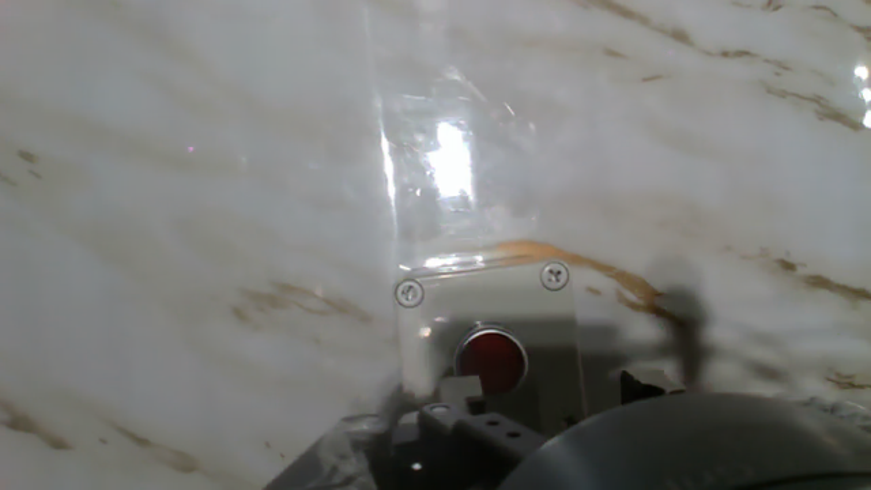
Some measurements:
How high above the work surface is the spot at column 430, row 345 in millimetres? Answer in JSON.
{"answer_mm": 85}
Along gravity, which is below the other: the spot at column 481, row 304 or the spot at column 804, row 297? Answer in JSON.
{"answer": "spot at column 804, row 297"}
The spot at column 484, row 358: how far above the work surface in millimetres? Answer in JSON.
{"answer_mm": 92}
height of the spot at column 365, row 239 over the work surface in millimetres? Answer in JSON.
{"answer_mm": 0}
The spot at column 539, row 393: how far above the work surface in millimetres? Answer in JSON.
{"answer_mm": 86}
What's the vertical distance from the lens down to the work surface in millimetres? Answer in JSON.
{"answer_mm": 334}
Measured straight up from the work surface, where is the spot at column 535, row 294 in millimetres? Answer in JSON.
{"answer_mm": 84}
